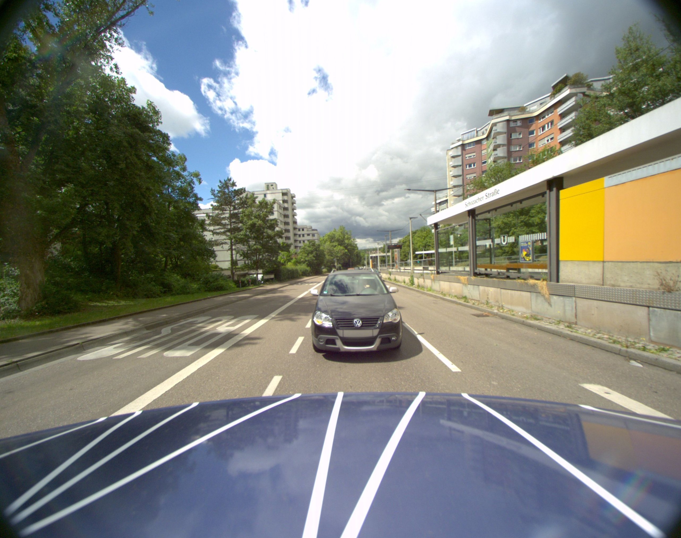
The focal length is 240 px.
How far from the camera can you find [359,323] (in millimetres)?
3871

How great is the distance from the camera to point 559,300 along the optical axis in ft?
17.7

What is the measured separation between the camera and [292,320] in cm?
808

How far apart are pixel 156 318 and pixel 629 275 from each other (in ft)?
40.6

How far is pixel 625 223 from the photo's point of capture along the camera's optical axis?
4.14 m

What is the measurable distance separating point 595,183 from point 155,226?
20.5m

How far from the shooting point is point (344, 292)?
22.2 ft

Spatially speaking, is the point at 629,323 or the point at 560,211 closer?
the point at 629,323

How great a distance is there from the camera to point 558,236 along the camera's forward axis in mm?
5426

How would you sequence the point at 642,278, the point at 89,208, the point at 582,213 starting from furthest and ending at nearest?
the point at 89,208 > the point at 582,213 > the point at 642,278

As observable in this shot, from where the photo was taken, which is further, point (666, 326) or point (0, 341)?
point (0, 341)

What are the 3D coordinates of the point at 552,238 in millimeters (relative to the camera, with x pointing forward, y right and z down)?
(5590, 4892, -696)

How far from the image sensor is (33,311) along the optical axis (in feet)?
26.7

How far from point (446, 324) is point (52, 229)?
14314 millimetres

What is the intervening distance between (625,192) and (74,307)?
51.0 ft

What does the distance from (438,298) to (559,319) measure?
5.74 metres

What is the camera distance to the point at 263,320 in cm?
813

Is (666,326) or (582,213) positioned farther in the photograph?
(582,213)

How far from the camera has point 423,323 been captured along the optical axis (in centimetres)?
693

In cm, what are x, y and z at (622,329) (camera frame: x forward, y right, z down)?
(419, 491, 105)

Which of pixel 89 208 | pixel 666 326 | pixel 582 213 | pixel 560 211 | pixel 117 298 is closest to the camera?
pixel 666 326

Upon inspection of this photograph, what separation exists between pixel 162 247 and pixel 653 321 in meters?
23.0

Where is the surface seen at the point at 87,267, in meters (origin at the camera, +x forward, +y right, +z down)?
(15.44, -16.14, -0.05)
